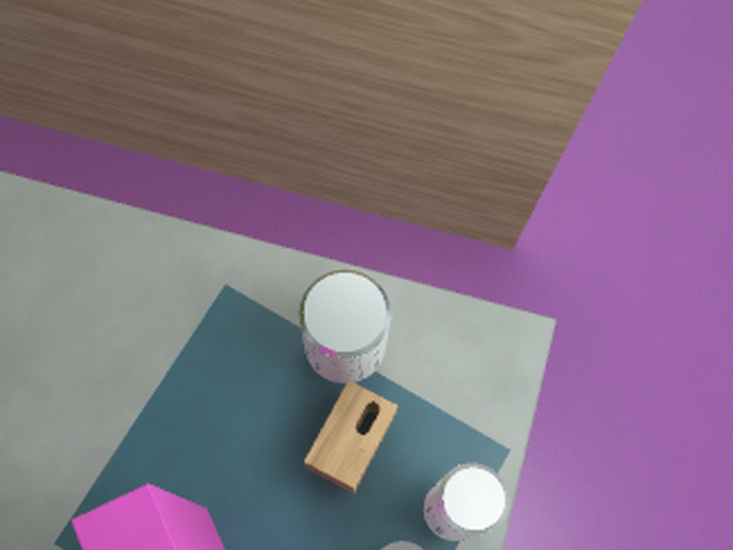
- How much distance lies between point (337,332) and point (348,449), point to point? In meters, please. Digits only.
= 0.104
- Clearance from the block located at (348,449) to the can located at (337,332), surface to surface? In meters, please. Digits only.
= 0.007
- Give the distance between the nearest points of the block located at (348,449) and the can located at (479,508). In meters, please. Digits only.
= 0.057
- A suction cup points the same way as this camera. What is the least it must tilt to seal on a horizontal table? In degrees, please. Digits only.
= 18
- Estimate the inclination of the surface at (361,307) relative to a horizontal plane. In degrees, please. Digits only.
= 0
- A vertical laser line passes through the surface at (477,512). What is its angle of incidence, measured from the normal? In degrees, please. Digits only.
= 0
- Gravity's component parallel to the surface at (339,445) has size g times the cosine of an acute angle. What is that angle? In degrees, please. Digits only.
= 90
